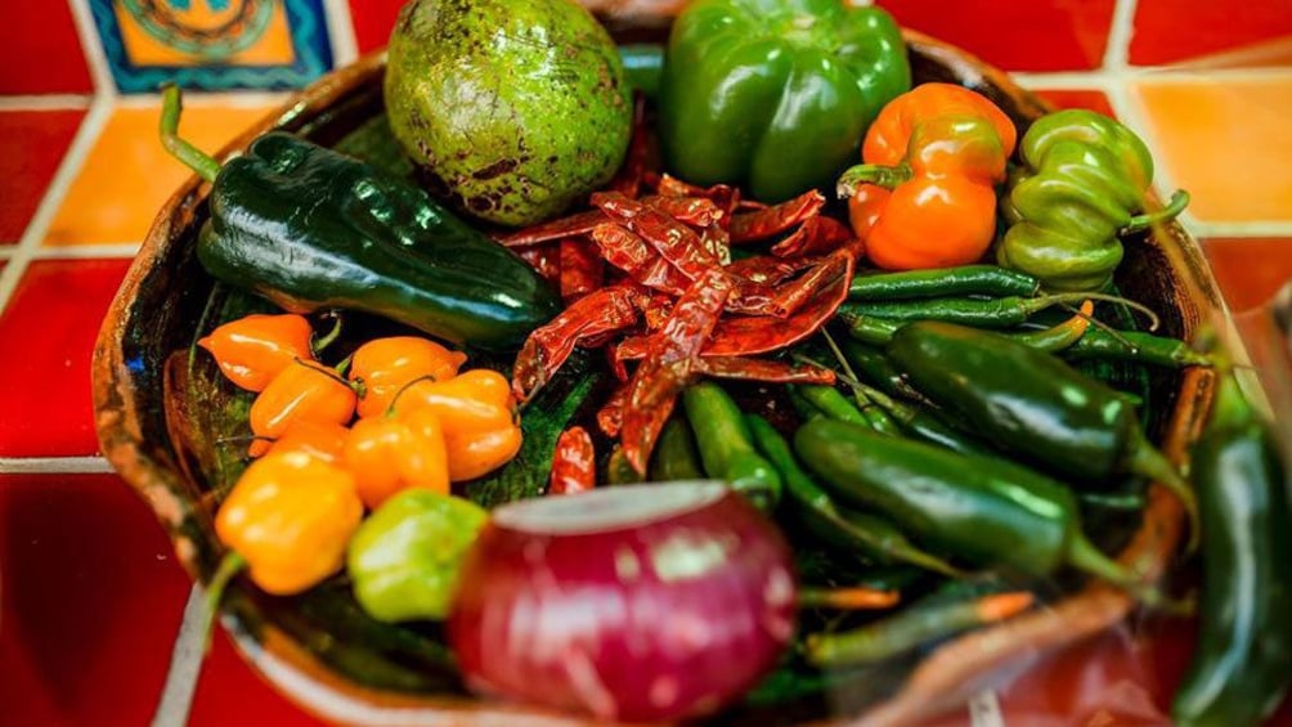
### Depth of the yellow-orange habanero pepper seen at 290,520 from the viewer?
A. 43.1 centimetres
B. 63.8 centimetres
A. 43.1 centimetres

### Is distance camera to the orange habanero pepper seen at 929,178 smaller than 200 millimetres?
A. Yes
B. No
B. No

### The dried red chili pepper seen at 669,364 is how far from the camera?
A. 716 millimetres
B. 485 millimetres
B. 485 millimetres

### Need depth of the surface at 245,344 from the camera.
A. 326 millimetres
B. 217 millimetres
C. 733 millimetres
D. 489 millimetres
D. 489 millimetres

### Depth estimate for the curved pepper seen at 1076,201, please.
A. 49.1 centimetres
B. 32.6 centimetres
A. 49.1 centimetres

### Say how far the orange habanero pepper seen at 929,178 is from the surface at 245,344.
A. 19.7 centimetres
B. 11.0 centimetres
A. 19.7 centimetres

